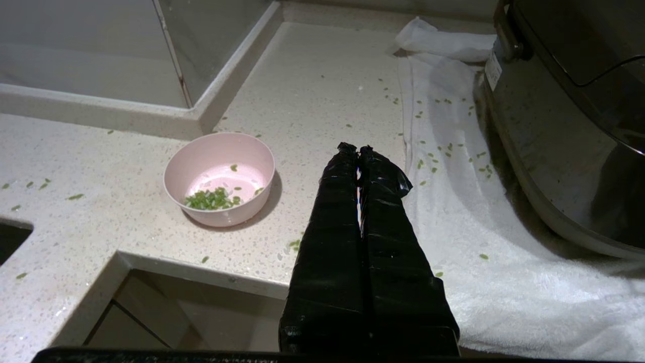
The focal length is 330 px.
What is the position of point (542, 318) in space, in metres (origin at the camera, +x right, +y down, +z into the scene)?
(0.200, 0.121, 0.298)

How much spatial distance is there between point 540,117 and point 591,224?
0.109m

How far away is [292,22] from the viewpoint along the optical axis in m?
0.707

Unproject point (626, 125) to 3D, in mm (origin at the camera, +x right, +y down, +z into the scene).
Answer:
(221, -44, 240)

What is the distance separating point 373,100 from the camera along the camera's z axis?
1.724 feet

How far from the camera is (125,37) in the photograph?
0.366 m

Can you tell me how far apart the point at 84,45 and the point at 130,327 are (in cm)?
34.6

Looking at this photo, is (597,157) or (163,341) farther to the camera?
(163,341)

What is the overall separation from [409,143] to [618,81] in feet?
0.773

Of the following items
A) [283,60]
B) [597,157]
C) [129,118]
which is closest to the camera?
[597,157]

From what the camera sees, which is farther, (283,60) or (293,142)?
(283,60)

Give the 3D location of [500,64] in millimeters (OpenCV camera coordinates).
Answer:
(218, -149, 403)

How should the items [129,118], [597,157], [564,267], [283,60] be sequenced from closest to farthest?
[597,157], [564,267], [129,118], [283,60]

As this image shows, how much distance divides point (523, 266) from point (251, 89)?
450 millimetres

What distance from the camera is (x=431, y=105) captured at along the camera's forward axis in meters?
0.514

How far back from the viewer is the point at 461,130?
0.473m

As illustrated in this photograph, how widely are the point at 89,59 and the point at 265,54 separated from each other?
294mm

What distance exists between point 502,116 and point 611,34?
0.488 ft

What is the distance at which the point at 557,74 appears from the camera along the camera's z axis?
0.297m

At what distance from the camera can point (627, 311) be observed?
303 millimetres

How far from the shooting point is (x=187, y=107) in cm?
42.5

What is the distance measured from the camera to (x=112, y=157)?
1.394 ft

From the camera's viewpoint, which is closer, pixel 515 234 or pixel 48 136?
pixel 515 234
